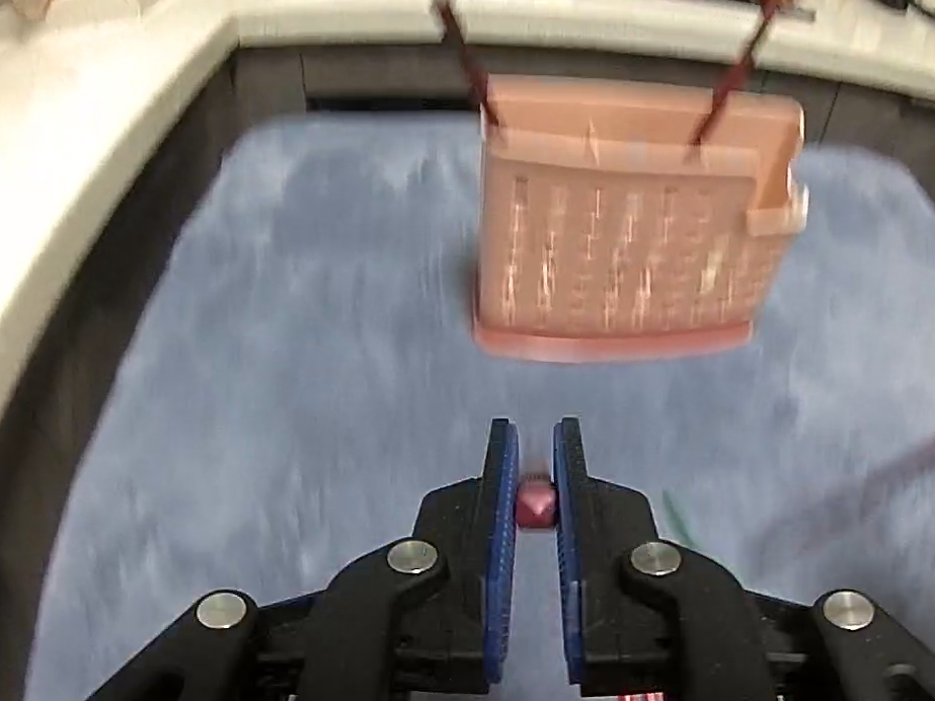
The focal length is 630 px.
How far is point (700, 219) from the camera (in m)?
0.318
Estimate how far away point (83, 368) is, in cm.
38.6
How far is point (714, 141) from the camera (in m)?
0.355
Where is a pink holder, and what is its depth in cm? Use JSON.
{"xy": [625, 245], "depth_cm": 32.4}
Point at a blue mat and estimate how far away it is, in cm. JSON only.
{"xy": [291, 346], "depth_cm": 36.5}
